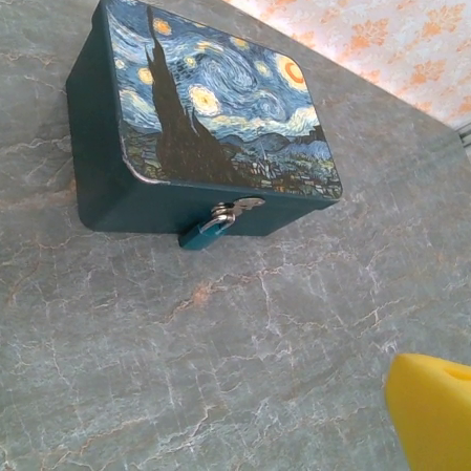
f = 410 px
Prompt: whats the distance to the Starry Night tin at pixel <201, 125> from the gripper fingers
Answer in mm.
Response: 174 mm

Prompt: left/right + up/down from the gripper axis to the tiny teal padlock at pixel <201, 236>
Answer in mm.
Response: right: 14 mm, then down: 60 mm

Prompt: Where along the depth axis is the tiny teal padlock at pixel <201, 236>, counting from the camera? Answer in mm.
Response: 280 mm

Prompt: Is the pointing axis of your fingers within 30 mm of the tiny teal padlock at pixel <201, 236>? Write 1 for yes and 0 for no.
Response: 0

